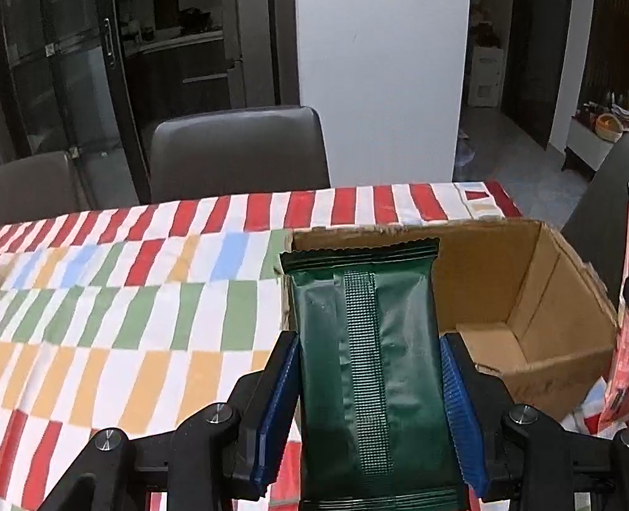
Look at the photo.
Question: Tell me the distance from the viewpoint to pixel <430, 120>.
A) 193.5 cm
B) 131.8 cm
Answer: B) 131.8 cm

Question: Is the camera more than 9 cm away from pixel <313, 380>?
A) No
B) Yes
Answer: B) Yes

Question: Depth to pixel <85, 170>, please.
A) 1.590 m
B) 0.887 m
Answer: A) 1.590 m

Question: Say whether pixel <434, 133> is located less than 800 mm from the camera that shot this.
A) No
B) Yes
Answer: A) No

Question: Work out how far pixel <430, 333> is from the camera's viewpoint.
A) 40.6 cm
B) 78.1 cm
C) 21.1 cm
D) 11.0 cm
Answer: D) 11.0 cm

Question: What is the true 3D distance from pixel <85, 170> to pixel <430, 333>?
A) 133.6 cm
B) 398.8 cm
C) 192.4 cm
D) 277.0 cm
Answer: C) 192.4 cm

